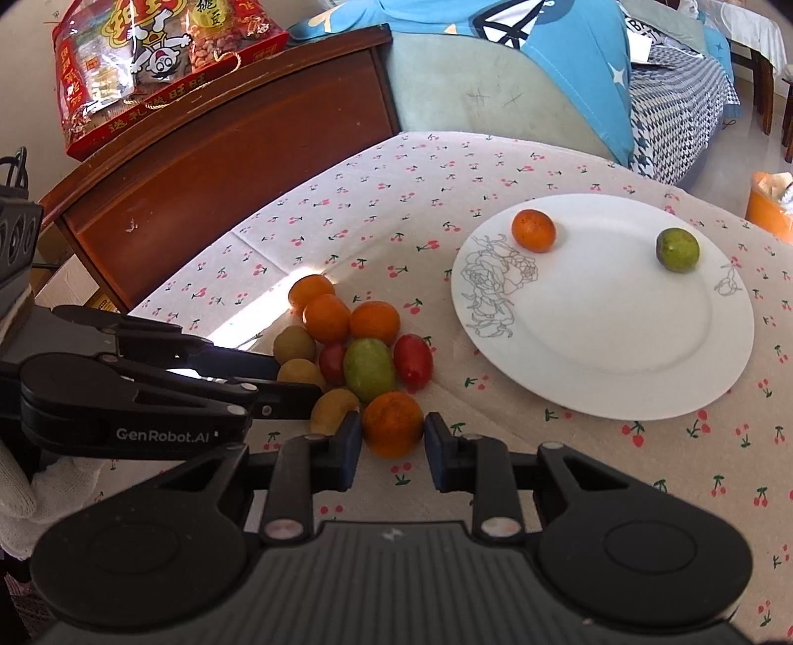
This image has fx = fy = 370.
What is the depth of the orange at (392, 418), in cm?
15.1
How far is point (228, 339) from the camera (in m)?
0.265
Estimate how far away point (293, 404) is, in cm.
17.3
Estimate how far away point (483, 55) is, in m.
0.311
